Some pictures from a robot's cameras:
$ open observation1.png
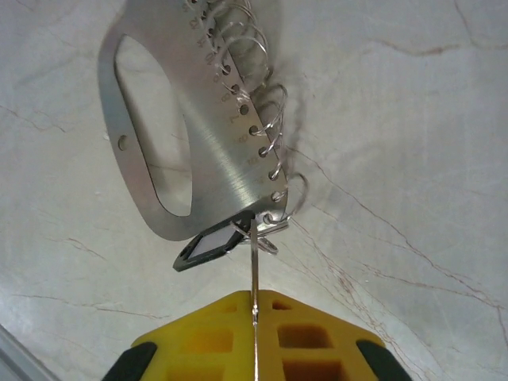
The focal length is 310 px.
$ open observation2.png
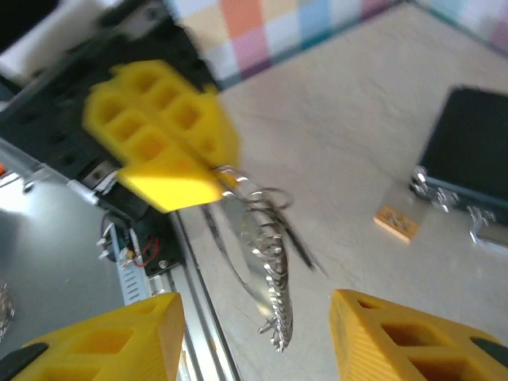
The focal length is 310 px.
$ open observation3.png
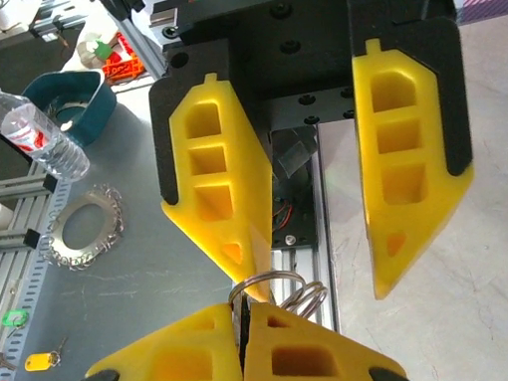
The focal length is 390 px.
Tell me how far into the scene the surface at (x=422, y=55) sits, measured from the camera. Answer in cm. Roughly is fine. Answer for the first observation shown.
~11 cm
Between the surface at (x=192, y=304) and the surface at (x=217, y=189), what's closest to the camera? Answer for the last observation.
the surface at (x=217, y=189)
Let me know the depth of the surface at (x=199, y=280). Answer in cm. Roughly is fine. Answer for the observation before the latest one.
~51 cm
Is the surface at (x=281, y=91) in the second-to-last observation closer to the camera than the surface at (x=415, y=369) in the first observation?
no
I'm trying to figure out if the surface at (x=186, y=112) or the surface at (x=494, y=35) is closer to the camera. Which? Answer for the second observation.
the surface at (x=186, y=112)
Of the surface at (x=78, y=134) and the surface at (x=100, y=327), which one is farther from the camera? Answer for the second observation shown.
the surface at (x=78, y=134)
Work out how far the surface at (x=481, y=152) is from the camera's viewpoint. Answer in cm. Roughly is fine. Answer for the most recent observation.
~52 cm
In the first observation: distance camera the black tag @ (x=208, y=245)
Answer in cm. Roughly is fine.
~13 cm
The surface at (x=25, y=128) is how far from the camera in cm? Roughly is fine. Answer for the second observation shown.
~13 cm
